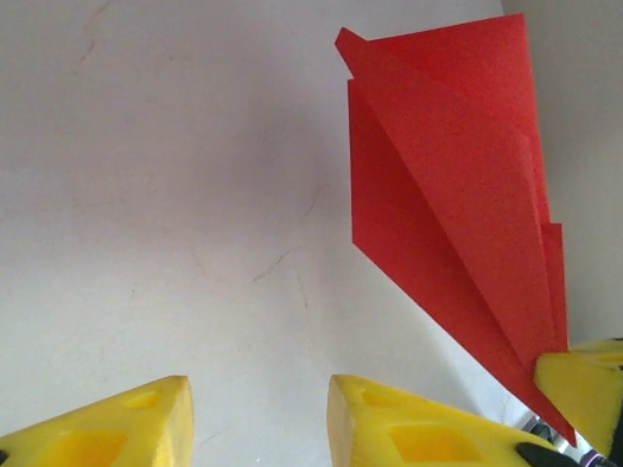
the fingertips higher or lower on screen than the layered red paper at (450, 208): lower
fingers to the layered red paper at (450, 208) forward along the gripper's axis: 12 centimetres
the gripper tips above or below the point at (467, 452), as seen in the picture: above
